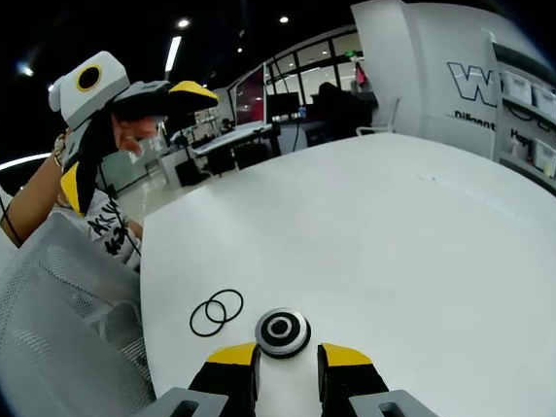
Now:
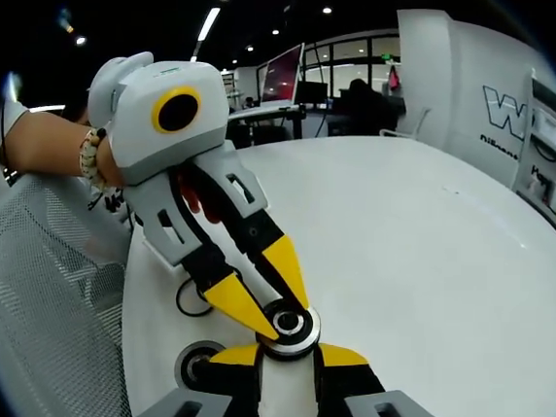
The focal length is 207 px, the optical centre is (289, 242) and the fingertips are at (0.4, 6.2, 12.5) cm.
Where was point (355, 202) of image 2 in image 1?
[334, 209]
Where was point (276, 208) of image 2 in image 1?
[264, 227]
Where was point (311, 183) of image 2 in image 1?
[293, 198]
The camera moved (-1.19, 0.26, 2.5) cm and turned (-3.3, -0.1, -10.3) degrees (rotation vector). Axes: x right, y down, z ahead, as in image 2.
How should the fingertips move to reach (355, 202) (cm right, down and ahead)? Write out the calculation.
Match in image 1: (334, 209)
Lens distortion: too large to triangulate
Depth ~ 27.7 cm
Right of the camera ~ 9.2 cm
Down from the camera ~ -5.7 cm
From the fingertips = (right, down, depth) - fingertips = (9.2, -5.7, 27.7) - (0.4, 6.2, 12.5) = (8.8, -11.9, 15.2) cm
Between the fingers? no
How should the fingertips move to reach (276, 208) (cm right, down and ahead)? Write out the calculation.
Match in image 1: (264, 227)
Lens distortion: small
Without the rotation = (264, 227) rotated by (3.3, 0.1, 10.3) degrees = (268, 211)
Disparity in x = 268 - 276 = -8 px, too small to triangulate
Depth ~ 26.7 cm
Right of the camera = (x - centre x) * depth / focal length = (276 - 289) * 26.7 / 207 = -1.7 cm
Down from the camera = (y - centre y) * depth / focal length = (208 - 242) * 26.7 / 207 = -4.4 cm
From the fingertips = (right, down, depth) - fingertips = (-1.7, -4.4, 26.7) - (0.4, 6.2, 12.5) = (-2.1, -10.6, 14.2) cm
Between the fingers? no
